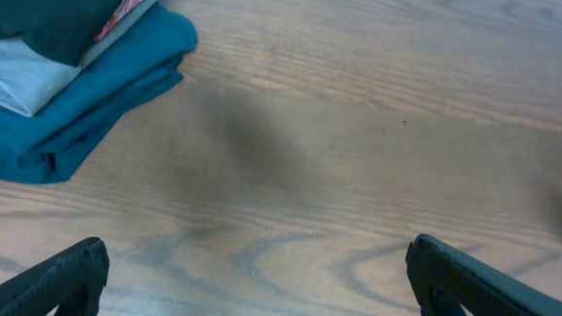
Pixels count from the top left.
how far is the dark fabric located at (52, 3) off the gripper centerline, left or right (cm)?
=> 16.5 cm to the left
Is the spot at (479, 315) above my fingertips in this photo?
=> no
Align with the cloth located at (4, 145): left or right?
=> left
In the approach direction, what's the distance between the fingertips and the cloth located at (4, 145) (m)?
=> about 0.207 m
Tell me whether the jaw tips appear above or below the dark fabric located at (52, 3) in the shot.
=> below
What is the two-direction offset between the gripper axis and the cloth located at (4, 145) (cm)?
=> 25.3 cm to the left; 7.0 cm down
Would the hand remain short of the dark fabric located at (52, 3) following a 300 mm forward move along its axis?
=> no
